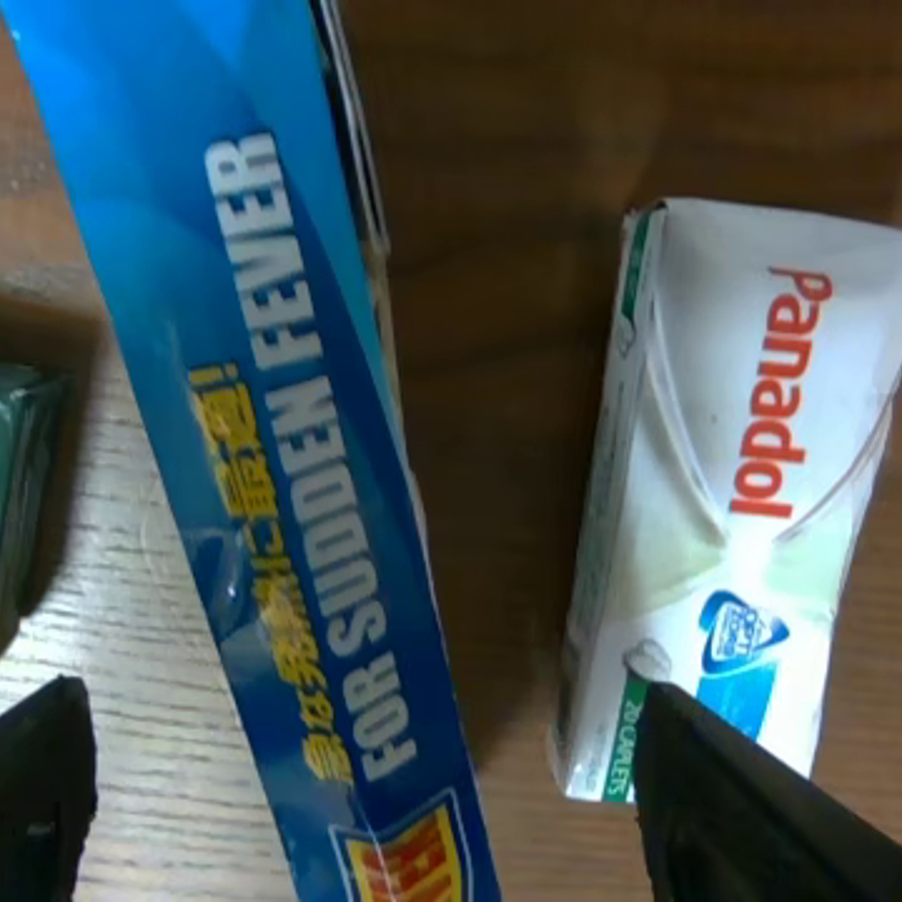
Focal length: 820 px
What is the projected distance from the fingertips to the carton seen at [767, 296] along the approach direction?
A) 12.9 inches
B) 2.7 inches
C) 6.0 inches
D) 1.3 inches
B
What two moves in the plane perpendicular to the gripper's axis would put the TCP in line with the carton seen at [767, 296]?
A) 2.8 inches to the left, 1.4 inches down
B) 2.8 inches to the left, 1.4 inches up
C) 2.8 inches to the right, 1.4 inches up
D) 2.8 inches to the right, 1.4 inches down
C
